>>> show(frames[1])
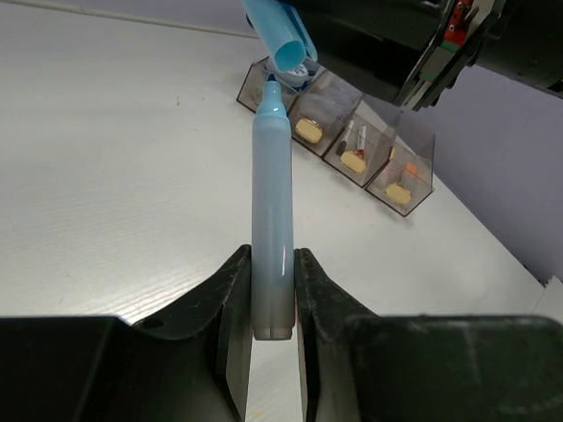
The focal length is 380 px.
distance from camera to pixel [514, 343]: 1.3 in
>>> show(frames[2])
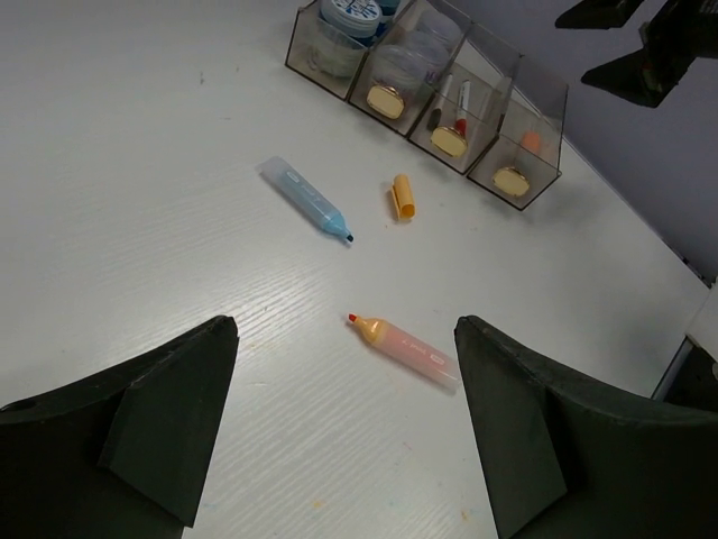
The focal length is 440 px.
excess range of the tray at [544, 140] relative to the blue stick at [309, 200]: 7.5 in
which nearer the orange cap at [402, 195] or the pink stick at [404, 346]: the pink stick
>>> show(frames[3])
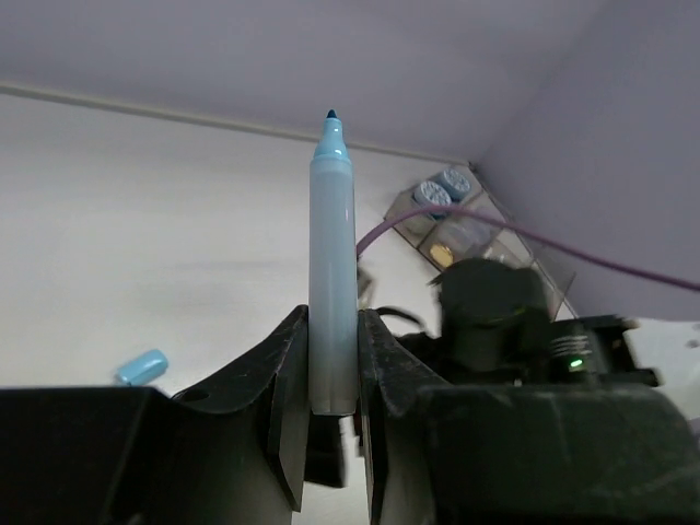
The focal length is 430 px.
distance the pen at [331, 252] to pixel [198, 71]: 25.6 in
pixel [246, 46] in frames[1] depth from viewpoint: 28.2 in
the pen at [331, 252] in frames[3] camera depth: 4.9 in
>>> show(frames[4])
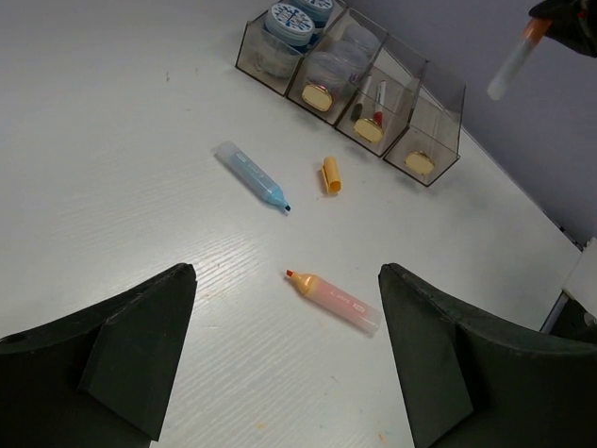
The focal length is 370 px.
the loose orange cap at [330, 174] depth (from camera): 16.9 in
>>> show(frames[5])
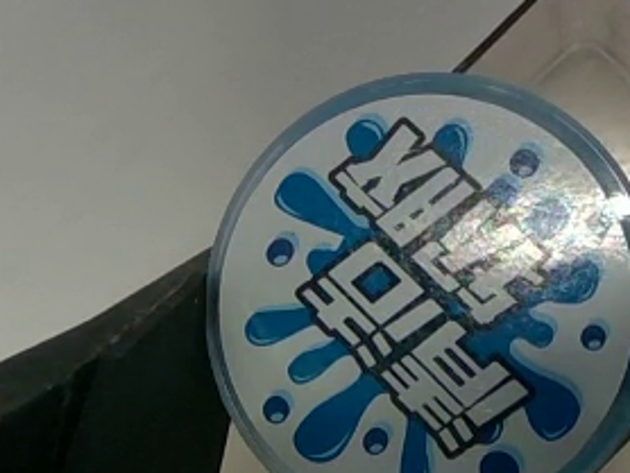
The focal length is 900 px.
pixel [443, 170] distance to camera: 4.5 in
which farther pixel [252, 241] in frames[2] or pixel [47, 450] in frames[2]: pixel [252, 241] in frames[2]
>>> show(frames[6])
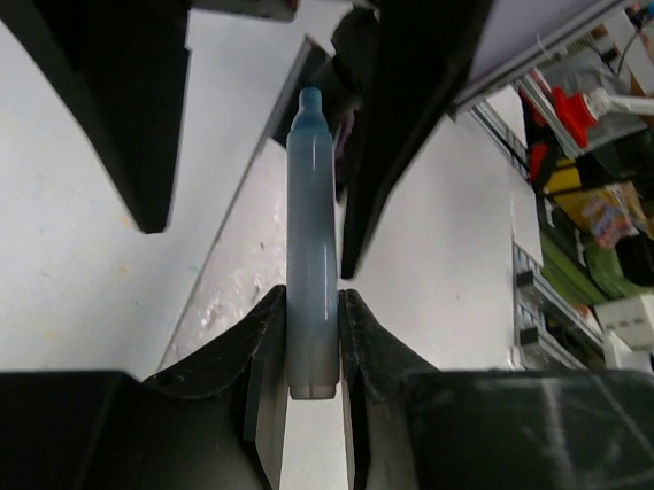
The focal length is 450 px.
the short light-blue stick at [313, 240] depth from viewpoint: 4.8 in
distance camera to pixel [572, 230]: 134.5 in
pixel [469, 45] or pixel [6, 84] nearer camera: pixel [469, 45]
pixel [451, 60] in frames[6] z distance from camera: 3.3 in
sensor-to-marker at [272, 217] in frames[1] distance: 4.8 in
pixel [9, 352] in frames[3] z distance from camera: 14.6 in
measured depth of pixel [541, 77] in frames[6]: 52.3 in
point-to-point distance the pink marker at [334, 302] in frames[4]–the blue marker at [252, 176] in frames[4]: 6.1 in
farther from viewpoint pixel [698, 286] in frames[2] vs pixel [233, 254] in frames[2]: pixel [698, 286] in frames[2]
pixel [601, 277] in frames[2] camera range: 19.8 in
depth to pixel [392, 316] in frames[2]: 14.4 in
